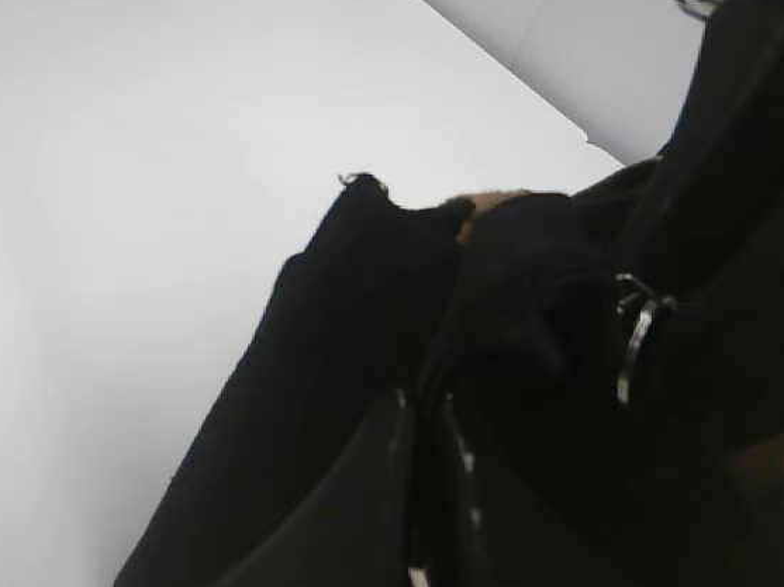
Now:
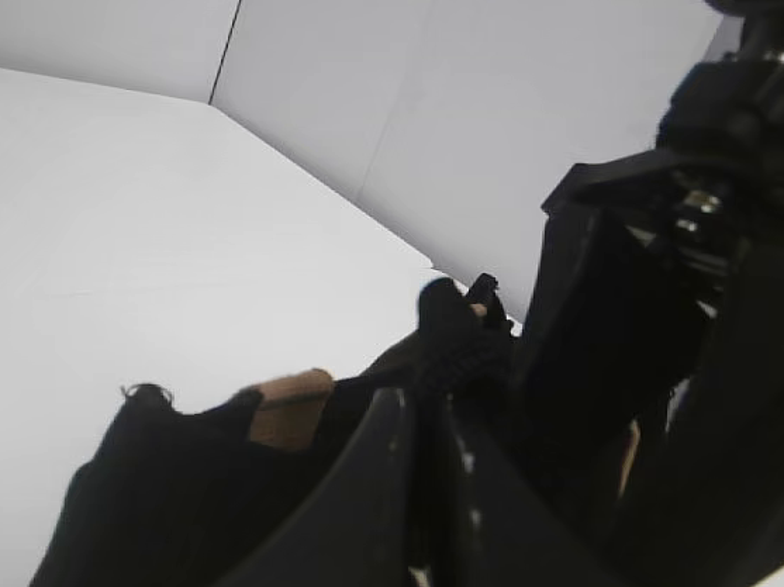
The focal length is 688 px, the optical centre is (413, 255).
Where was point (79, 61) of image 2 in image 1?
out of view
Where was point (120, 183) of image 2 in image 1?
[282, 29]
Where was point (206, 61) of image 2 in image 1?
out of view
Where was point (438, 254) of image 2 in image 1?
[593, 128]
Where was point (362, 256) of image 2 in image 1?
[516, 124]
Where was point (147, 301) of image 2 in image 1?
[308, 146]
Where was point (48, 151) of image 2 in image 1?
out of view
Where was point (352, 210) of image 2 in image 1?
[508, 76]
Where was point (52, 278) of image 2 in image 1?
[223, 114]
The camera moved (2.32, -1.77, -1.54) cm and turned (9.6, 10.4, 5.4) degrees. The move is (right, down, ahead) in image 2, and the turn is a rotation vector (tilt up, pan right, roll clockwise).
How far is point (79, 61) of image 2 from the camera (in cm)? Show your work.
Same point in image 1: out of view, so can't triangulate
Depth by eye ≈ 88.0 cm
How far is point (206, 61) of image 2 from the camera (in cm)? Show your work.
Same point in image 1: out of view, so can't triangulate
Depth by eye ≈ 99.5 cm
